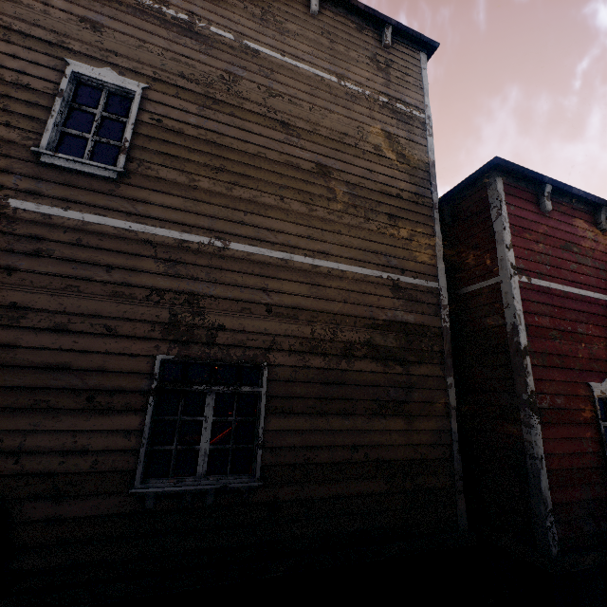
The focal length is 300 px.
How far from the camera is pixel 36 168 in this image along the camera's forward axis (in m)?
3.83

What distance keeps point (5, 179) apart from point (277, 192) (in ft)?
11.3

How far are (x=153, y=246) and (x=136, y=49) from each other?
3.26 metres

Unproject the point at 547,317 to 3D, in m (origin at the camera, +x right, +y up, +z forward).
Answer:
(4.20, -0.24, 5.22)

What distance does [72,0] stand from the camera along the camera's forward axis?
4.53 m

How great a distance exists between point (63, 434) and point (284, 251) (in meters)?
3.53

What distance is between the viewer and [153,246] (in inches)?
161

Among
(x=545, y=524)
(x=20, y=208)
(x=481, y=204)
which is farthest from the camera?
(x=481, y=204)

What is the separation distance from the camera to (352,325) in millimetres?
4887

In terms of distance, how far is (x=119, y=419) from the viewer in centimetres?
350

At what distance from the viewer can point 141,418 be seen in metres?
3.58

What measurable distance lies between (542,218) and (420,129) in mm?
3093

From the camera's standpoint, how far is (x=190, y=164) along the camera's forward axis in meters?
4.57

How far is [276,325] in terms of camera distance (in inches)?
174

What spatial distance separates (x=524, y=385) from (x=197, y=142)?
6251mm

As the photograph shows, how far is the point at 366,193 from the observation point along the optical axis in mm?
5664

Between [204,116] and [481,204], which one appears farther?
[481,204]

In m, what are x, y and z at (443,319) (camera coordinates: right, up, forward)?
(2.56, -0.29, 5.55)

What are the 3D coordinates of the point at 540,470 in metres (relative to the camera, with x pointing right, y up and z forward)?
(3.34, -2.37, 4.29)

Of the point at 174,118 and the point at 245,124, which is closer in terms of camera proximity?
the point at 174,118

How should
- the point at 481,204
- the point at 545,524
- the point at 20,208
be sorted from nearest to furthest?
the point at 20,208 → the point at 545,524 → the point at 481,204

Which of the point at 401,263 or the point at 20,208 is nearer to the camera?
the point at 20,208

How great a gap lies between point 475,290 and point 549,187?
255 centimetres
